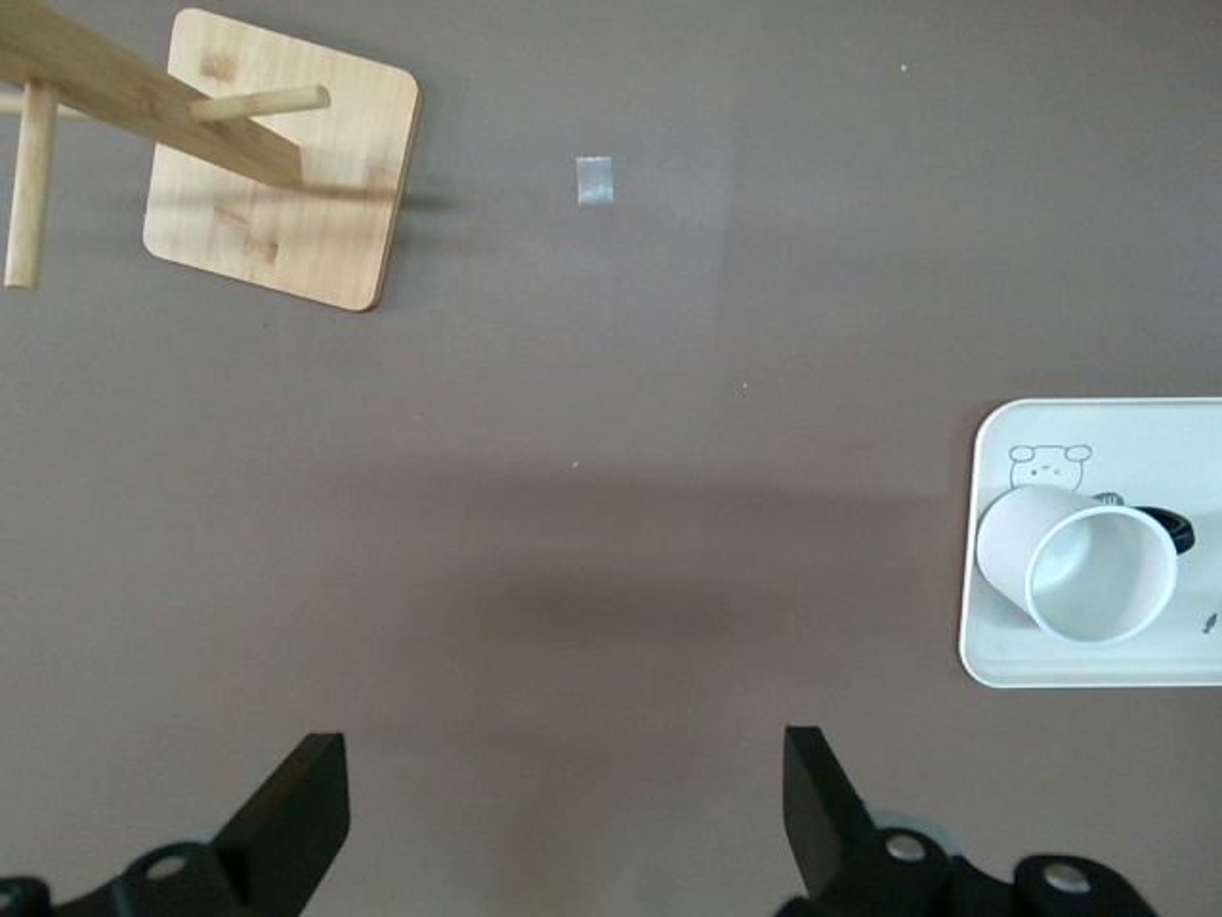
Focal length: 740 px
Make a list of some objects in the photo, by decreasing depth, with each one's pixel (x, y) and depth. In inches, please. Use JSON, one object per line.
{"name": "white mug", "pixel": [1087, 570], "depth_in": 21.1}
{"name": "white tray", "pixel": [1148, 451], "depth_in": 20.9}
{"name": "clear tape piece", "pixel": [594, 174], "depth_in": 19.5}
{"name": "wooden mug rack", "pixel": [281, 163], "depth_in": 18.0}

